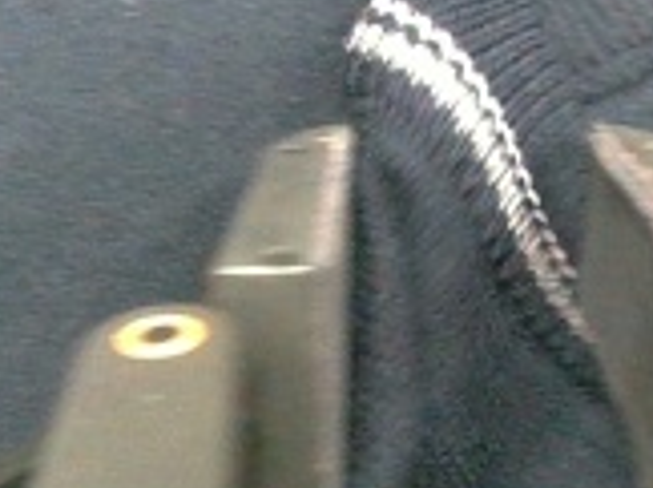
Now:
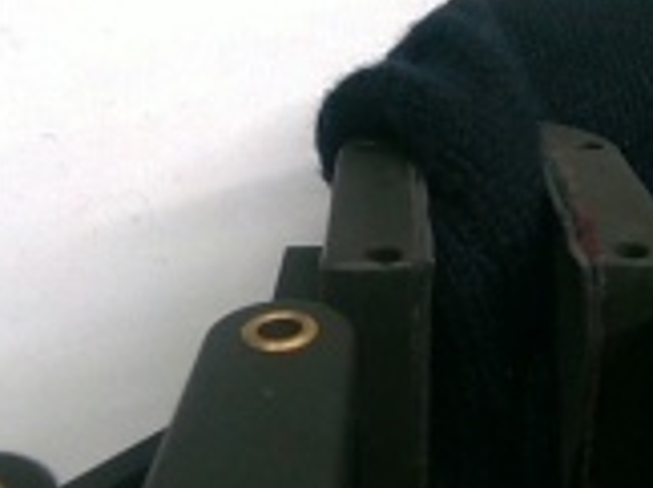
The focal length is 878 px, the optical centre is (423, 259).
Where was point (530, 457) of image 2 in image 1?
moved
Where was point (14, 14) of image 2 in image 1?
out of view
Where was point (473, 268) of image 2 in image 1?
moved
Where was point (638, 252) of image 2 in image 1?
on the gripper
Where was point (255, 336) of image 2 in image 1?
on the gripper
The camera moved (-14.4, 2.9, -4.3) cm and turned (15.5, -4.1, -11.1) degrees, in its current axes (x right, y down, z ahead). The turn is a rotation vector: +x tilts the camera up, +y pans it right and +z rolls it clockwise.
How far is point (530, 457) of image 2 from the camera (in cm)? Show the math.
Match in image 1: it moved, so can't triangulate
Depth ≈ 9.2 cm
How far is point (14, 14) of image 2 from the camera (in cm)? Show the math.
Match in image 1: out of view, so can't triangulate
Depth ≈ 13.9 cm
